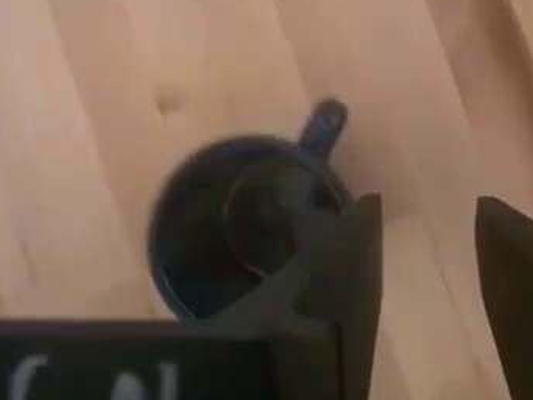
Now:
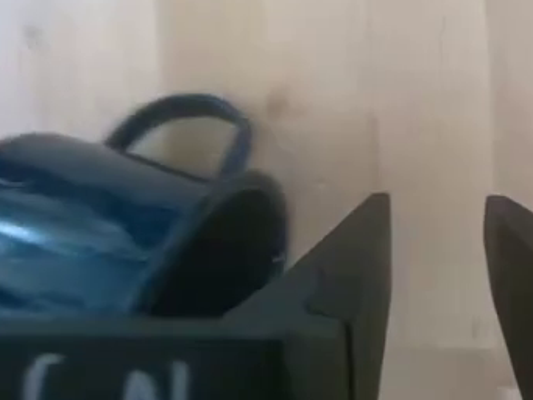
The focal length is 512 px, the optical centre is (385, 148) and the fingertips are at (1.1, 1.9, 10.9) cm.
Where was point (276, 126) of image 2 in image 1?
[168, 115]
